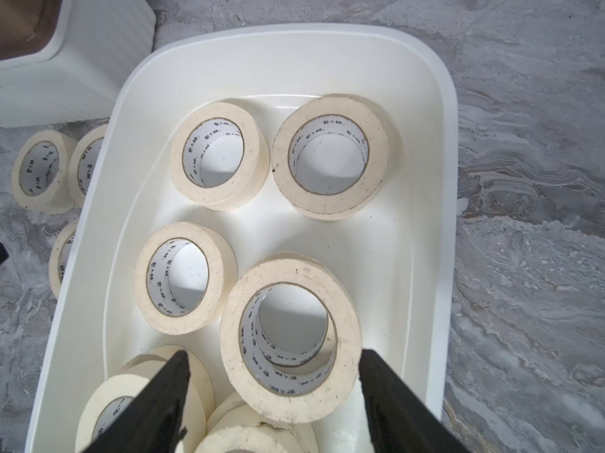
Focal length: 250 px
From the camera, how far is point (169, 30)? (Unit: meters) 0.378
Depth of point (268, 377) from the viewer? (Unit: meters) 0.216
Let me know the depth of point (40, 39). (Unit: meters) 0.233
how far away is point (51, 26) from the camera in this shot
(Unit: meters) 0.234
